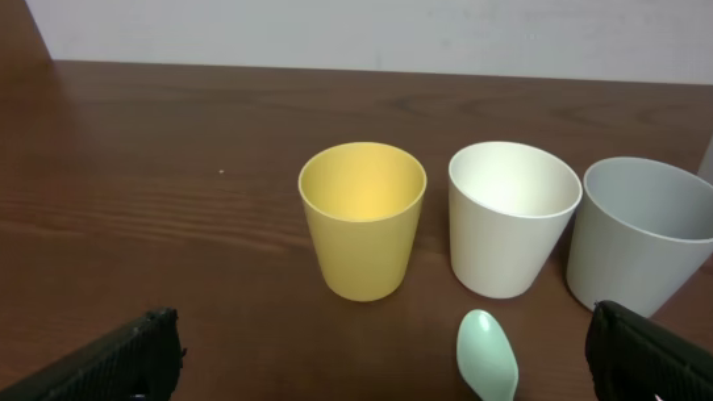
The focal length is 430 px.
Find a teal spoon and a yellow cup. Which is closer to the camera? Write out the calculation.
Teal spoon: at (487, 364), depth ≈ 23.6 cm
Yellow cup: at (362, 179), depth ≈ 29.4 cm
Depths: 23.6 < 29.4
Answer: teal spoon
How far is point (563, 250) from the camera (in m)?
0.32
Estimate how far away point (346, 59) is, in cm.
58.3
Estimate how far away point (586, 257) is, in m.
0.26
